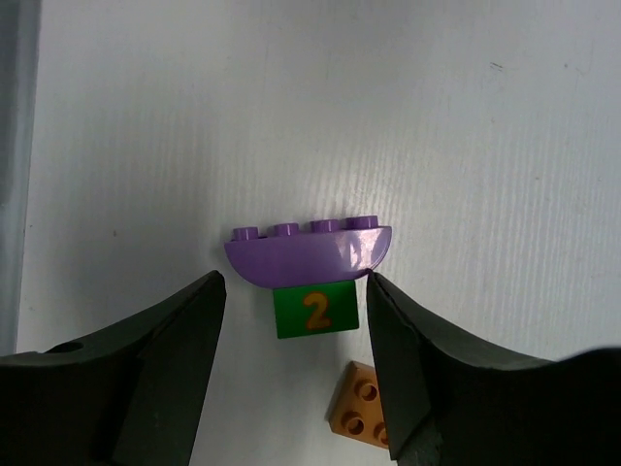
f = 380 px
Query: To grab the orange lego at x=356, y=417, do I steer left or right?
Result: right
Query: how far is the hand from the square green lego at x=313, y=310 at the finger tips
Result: 13 mm
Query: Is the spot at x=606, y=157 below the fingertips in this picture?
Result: no
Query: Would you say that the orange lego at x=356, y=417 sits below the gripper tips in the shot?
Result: yes
